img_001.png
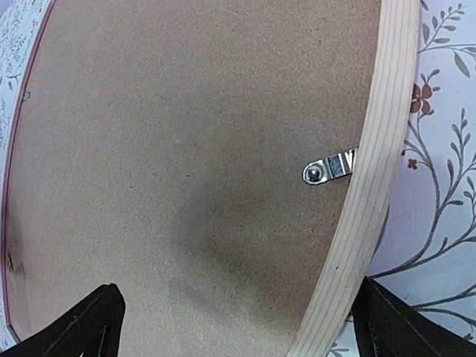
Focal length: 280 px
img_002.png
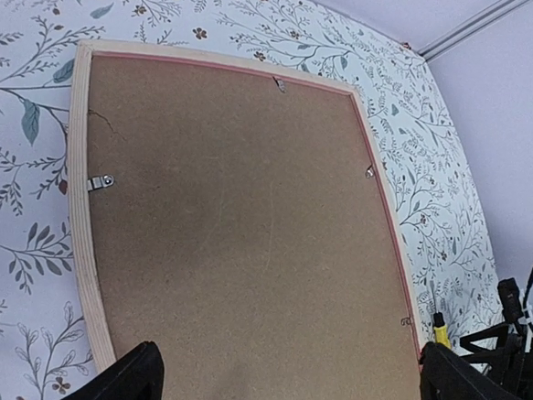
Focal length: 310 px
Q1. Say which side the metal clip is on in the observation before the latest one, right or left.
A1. right

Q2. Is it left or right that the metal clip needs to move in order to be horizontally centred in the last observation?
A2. right

